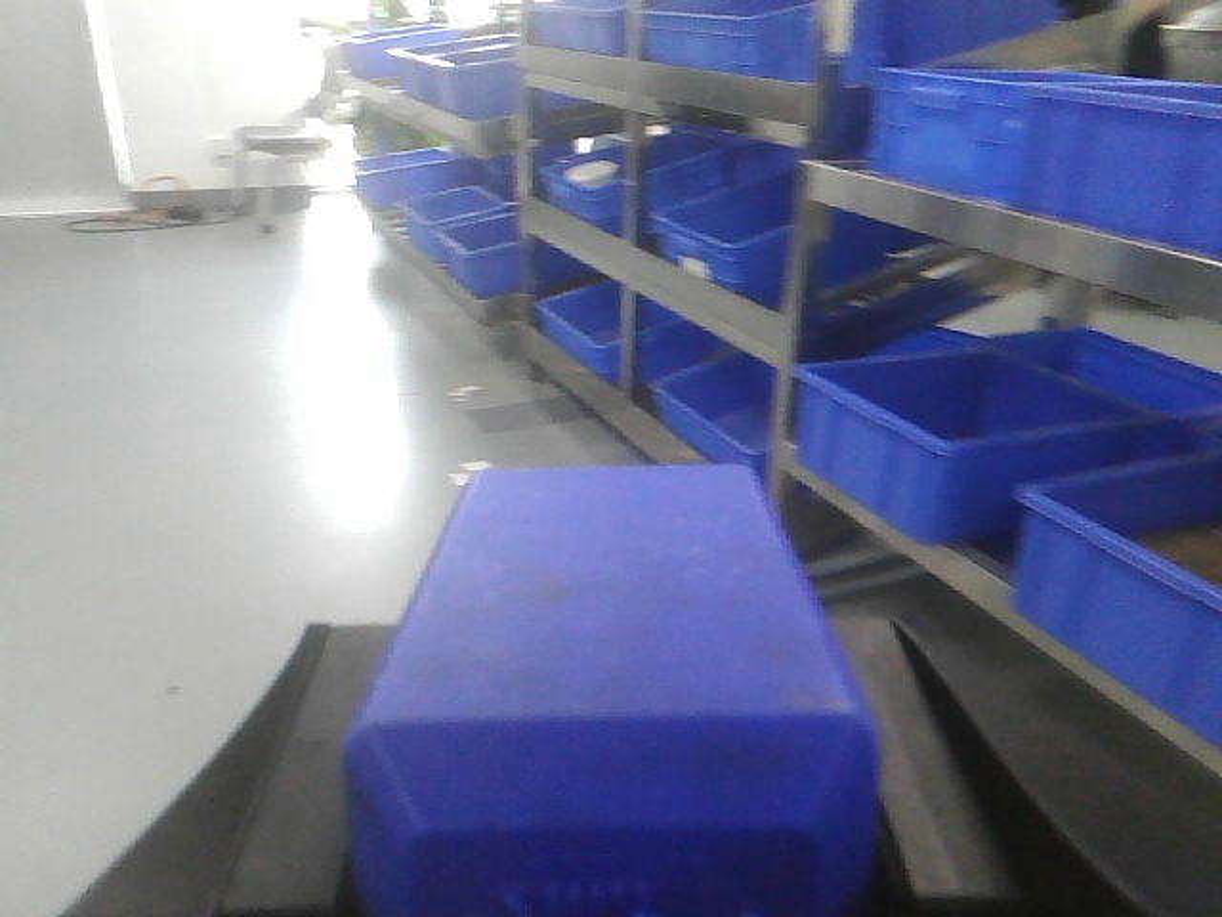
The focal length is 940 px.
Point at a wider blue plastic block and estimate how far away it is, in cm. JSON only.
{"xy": [613, 721], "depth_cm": 7.8}
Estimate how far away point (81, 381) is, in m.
2.72
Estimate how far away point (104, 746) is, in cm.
142.0
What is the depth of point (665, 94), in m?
2.01
